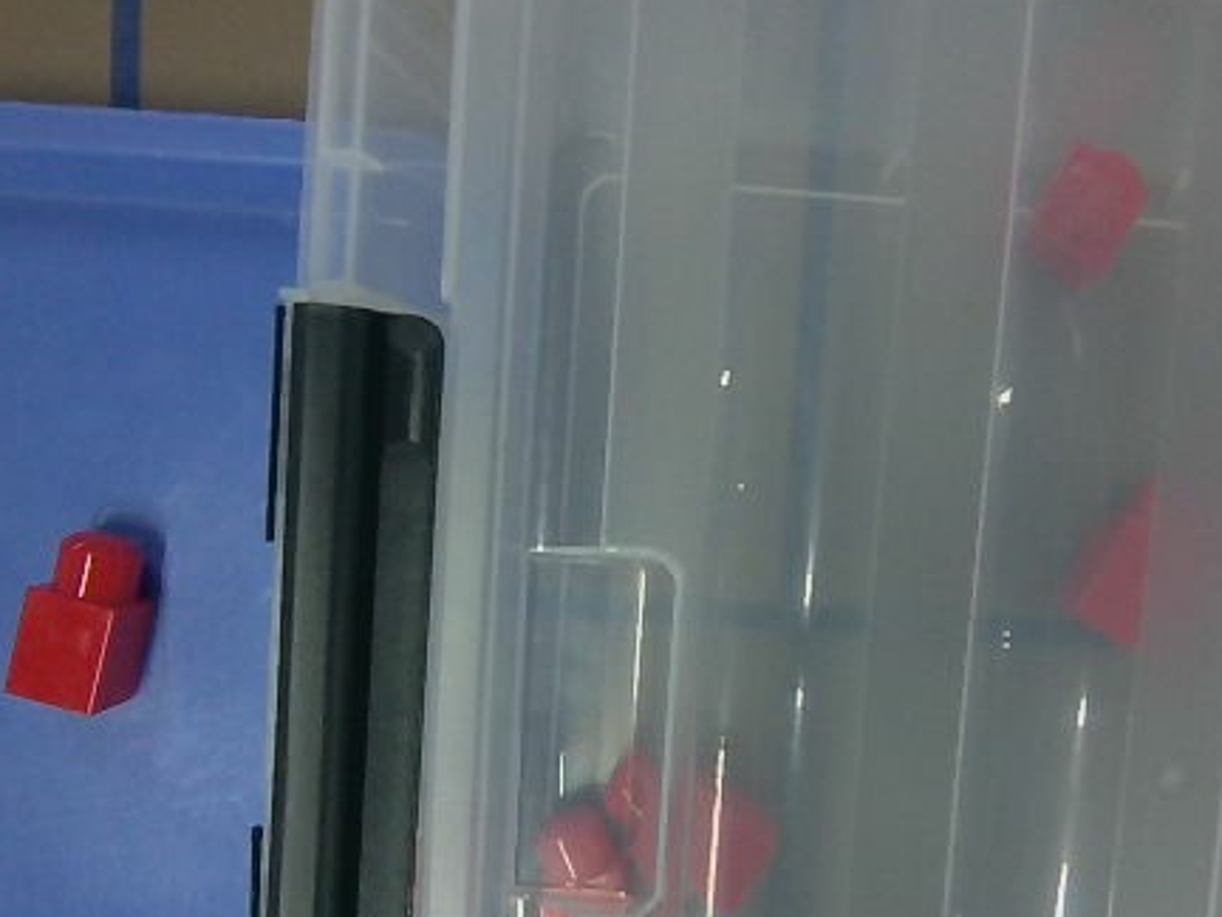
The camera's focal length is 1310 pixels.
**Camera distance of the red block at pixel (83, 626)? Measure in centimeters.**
Approximately 43.6 cm.

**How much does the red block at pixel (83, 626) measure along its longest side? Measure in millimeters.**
I'd put the red block at pixel (83, 626) at 61 mm.

